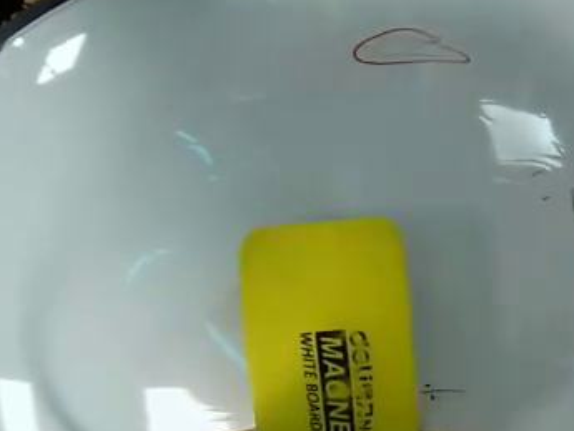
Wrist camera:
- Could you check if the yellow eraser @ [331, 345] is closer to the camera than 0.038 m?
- No.
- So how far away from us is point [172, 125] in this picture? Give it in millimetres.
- 159 mm.
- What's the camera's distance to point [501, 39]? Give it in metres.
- 0.153 m.
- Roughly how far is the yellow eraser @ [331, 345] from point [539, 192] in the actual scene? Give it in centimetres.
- 11.2 cm.
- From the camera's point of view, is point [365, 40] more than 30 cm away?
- No.
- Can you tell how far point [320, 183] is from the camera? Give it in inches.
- 5.4 in.
